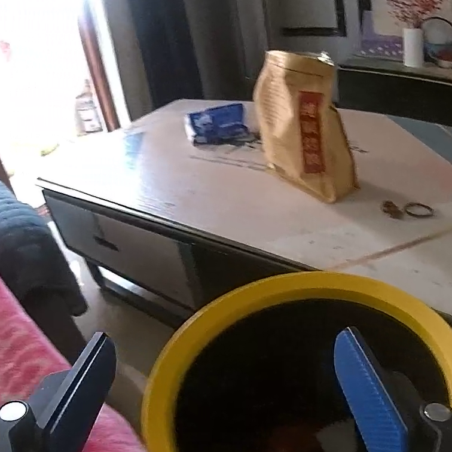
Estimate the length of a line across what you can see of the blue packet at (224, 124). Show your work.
Real span ≈ 15.6 cm
Endpoints: (186, 132), (245, 121)
Span in the image = √((245 − 186)² + (132 − 121)²) = 60 px
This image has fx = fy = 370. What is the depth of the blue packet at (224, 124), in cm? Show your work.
Distance = focal length × real span ÷ span in the image = 370 × 15.6 ÷ 60 = 96.2 cm
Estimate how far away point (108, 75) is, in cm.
174.4
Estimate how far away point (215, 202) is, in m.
0.690
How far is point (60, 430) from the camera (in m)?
0.069
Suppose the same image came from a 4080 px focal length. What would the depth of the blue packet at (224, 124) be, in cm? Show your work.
Distance = focal length × real span ÷ span in the image = 4080 × 15.6 ÷ 60 = 1060.8 cm
